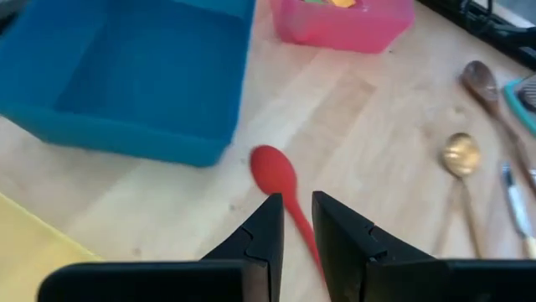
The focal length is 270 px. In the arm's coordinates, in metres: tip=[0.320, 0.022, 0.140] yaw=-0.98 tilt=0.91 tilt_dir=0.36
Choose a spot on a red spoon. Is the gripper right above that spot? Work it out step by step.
Red spoon: pixel (276, 171)
Going straight down, the gripper lands at: (236, 258)
Offset right in the image: about 0.034 m
Offset up in the image: about 0.082 m
Image right, in the arm's axes = (cos(yaw), sin(yaw)) = (cos(-0.98), sin(-0.98)) = (0.557, -0.830)
Image up, in the arm's axes = (-sin(yaw), cos(yaw)) = (0.830, 0.557)
Move = offset right * image right + offset up * image up = 0.034 * (0.557, -0.830) + 0.082 * (0.830, 0.557) = (0.087, 0.017) m
New position = tip + move = (0.320, 0.022) + (0.087, 0.017) = (0.407, 0.039) m
Length of the move = sqrt(0.087^2 + 0.017^2) = 0.089 m
Lined up (within 0.02 m)? 0.089 >= 0.02, so no
